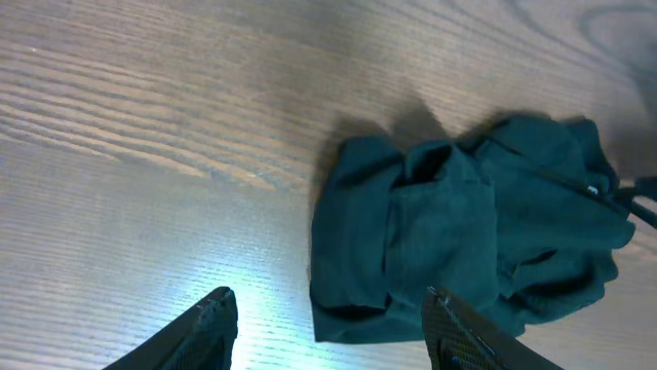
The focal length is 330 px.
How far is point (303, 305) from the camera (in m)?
0.307
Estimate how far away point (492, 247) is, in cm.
25.6
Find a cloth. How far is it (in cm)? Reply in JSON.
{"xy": [485, 216], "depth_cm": 25.4}
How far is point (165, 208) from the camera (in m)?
0.291
